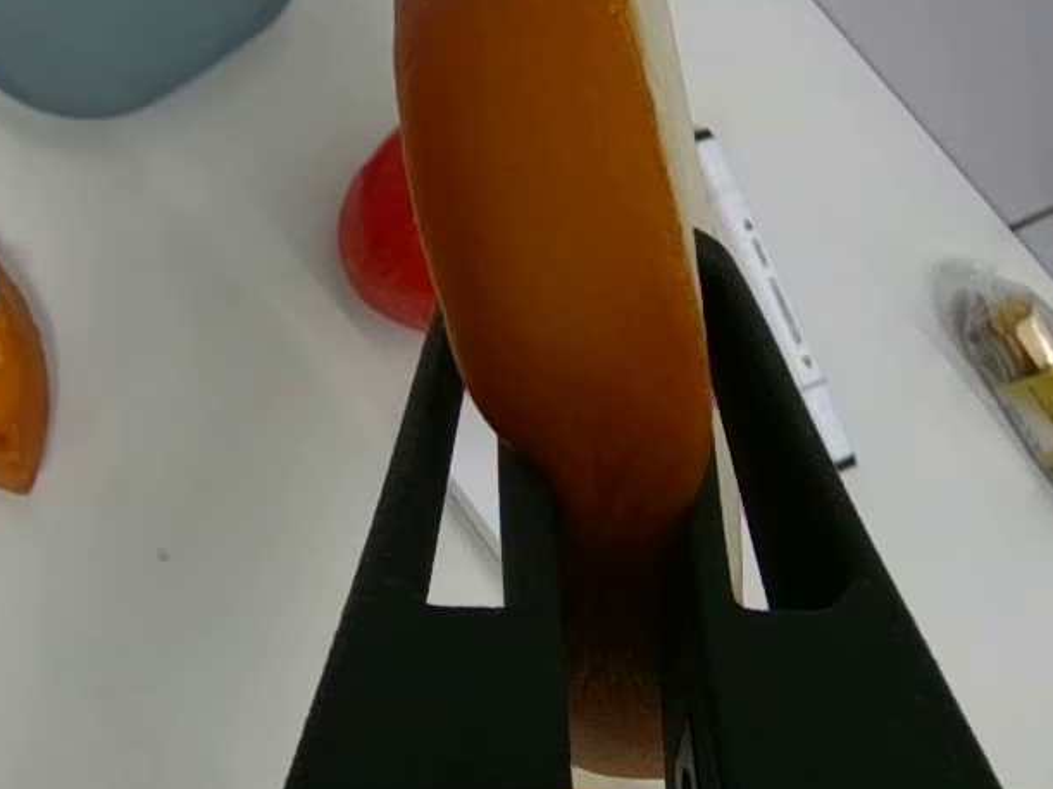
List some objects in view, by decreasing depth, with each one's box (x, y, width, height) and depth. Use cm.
- white marker: [696, 127, 159, 343]; 46.9 cm
- red ball: [338, 131, 98, 198]; 38.3 cm

